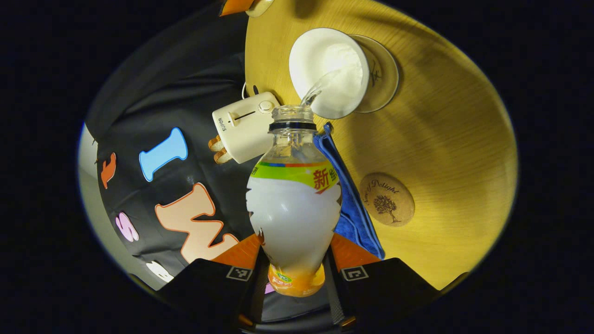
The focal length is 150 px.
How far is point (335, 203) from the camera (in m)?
0.090
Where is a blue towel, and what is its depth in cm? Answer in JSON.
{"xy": [355, 228], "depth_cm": 27.1}
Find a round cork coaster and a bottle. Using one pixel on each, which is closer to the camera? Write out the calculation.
Round cork coaster: pixel (386, 197), depth: about 18.2 cm
Bottle: pixel (293, 195), depth: about 8.1 cm
Depths: 8.1 < 18.2
Answer: bottle
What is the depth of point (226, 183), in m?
0.595
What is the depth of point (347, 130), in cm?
19.7
